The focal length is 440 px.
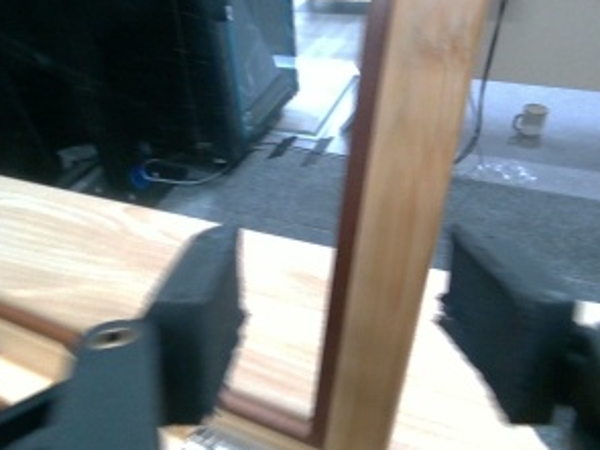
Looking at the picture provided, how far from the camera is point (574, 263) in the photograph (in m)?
1.186

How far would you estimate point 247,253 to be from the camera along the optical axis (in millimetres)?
326

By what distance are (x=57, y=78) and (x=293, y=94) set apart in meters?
0.993

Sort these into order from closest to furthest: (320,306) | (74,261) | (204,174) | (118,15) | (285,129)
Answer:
1. (320,306)
2. (74,261)
3. (118,15)
4. (204,174)
5. (285,129)

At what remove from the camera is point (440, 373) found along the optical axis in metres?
0.245

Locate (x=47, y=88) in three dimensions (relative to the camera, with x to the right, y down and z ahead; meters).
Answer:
(-0.709, -0.384, 1.254)

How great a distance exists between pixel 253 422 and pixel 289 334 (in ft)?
0.418

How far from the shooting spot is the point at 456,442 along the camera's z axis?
0.216 meters

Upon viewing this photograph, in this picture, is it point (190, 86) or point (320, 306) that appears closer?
point (320, 306)

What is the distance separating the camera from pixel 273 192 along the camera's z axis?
1.477 metres

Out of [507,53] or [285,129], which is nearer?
[507,53]

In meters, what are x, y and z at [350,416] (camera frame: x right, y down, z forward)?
(0.012, 0.044, 0.101)

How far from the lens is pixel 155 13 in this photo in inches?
46.07

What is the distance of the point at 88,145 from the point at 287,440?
4.733 ft

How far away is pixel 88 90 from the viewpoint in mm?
1317

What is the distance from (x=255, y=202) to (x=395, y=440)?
1253mm

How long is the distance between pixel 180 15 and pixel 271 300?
110.4 cm

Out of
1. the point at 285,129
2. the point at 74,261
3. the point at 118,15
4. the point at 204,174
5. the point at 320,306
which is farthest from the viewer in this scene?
the point at 285,129

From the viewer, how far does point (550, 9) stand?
3.762 ft

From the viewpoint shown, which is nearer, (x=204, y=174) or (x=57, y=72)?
(x=57, y=72)

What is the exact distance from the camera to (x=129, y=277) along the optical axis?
0.317 m

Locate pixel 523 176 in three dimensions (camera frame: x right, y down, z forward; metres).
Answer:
(0.771, -0.168, 1.506)

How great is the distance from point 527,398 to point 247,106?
1.689 meters
